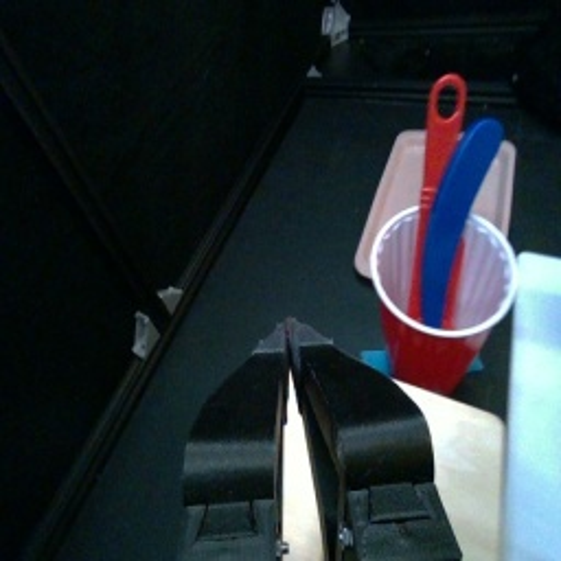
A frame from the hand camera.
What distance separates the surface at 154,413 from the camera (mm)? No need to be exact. 374mm
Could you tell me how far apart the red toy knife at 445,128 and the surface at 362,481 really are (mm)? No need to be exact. 214mm
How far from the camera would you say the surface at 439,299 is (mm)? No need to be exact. 249mm
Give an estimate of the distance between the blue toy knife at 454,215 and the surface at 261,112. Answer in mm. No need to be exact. 376mm
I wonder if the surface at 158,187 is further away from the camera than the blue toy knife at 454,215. yes
